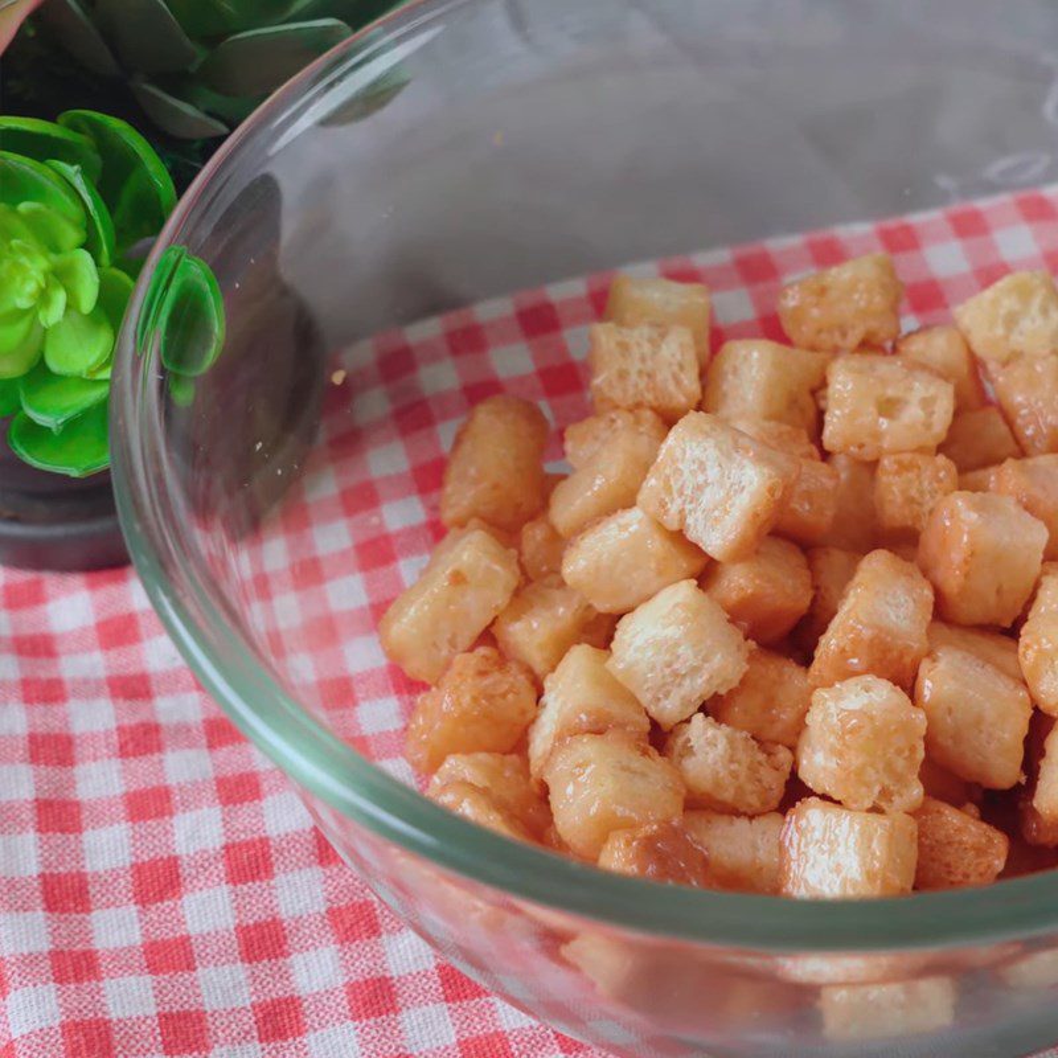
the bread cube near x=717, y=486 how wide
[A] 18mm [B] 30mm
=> [A]
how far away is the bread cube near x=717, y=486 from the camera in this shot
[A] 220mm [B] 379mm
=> [B]
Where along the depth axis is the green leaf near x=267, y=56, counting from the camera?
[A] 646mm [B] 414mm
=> [B]
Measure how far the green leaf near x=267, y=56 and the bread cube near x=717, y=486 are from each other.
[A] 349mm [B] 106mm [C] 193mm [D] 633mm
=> [B]
